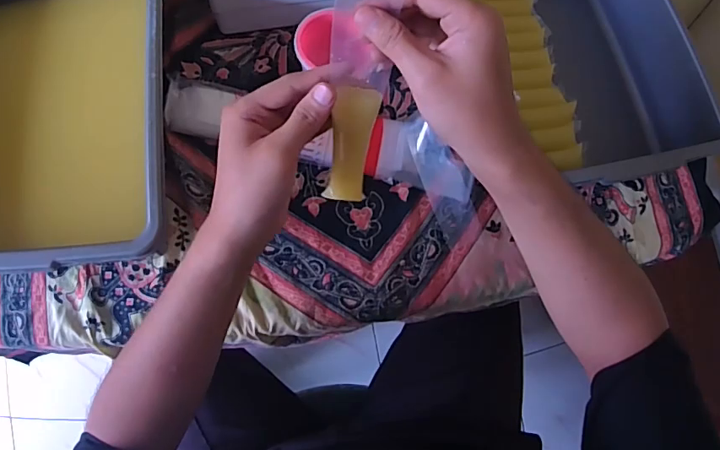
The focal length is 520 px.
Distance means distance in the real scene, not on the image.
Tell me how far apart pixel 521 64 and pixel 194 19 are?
39.8 centimetres

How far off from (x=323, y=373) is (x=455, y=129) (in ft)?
3.036

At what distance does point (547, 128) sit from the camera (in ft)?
1.781

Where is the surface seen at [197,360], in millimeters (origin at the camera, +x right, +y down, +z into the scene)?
(-118, 105, 366)

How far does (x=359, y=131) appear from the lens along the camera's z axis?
368 millimetres

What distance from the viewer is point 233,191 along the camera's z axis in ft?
1.059

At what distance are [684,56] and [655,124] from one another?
9.8 centimetres

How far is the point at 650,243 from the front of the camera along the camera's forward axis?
569 mm

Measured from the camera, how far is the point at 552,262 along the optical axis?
338 millimetres

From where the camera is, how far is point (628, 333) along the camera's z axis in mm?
352

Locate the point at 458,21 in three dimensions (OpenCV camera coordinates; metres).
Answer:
(0.057, -0.110, 0.268)

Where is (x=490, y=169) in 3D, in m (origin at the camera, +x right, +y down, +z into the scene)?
(0.078, -0.031, 0.300)

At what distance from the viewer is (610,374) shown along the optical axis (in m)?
0.371

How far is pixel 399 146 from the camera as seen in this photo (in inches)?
21.34

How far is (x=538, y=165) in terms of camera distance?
11.82 inches
